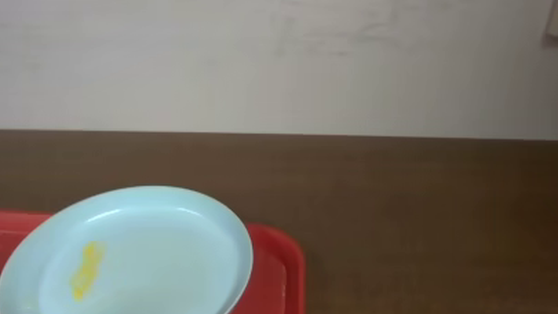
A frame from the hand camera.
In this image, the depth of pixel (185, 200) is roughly 40.8 cm.
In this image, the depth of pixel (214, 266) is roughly 35.3 cm.
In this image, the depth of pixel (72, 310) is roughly 31.2 cm.
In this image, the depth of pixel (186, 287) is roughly 33.6 cm.
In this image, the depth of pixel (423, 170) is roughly 54.8 cm.
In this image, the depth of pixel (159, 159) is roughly 55.6 cm.
